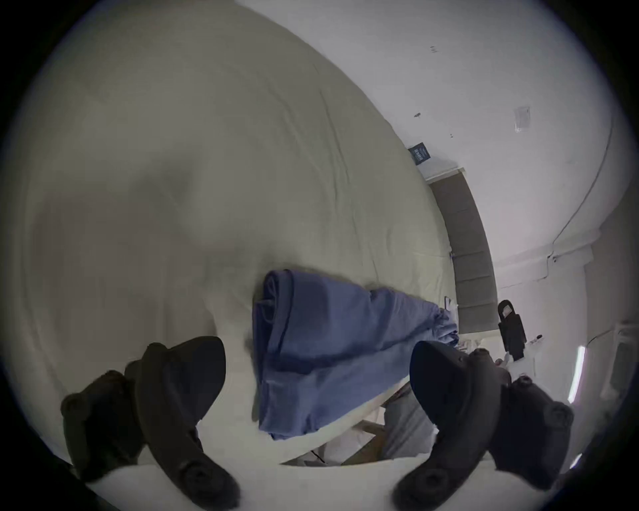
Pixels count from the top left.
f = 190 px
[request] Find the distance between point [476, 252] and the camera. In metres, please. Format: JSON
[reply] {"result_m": 0.915}
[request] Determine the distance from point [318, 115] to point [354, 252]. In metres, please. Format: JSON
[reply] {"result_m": 0.225}
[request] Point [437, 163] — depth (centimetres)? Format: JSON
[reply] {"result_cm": 113.1}
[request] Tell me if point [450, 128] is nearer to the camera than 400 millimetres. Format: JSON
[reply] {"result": false}
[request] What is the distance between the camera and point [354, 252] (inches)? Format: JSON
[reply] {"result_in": 9.2}
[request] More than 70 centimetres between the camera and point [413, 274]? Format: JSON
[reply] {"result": false}
